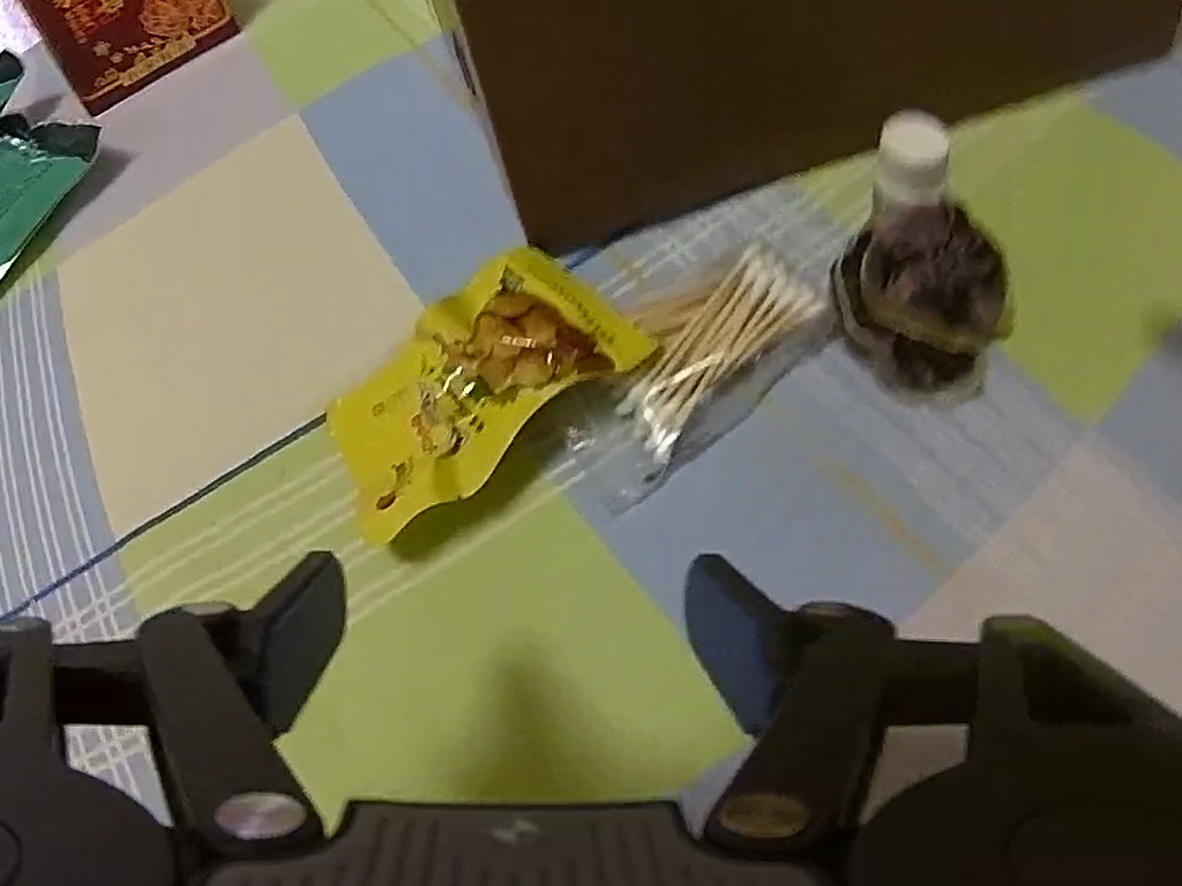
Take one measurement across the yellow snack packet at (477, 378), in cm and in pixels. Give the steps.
Real size ≈ 10.4 cm
Edges: (353, 477), (592, 289)
Size in pixels = sqrt((592 - 353)^2 + (477 - 289)^2) = 304 px
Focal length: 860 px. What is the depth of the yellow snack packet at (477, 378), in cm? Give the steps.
Distance = focal length * real size / size in pixels = 860 * 10.4 / 304 = 29.4 cm
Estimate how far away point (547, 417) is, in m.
0.287
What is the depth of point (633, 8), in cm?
24.8
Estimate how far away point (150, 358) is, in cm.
34.1
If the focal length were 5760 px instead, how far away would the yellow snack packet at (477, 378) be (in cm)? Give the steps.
Distance = focal length * real size / size in pixels = 5760 * 10.4 / 304 = 197.1 cm
